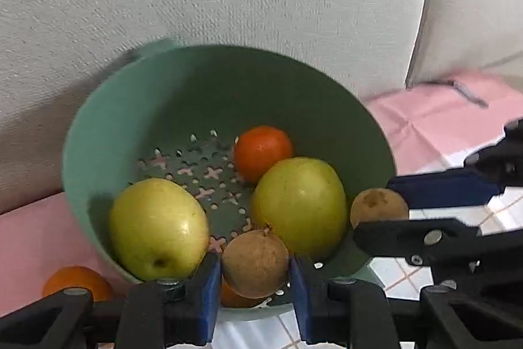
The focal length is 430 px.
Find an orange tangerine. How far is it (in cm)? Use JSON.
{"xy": [262, 152], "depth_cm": 29.7}
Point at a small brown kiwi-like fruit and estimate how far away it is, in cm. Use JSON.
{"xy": [256, 264], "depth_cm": 14.5}
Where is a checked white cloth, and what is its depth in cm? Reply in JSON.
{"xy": [258, 346], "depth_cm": 24.4}
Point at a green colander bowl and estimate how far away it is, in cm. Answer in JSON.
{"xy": [200, 88], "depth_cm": 31.2}
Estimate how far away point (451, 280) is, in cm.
12.3
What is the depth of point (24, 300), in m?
0.235
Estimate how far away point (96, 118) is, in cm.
25.2
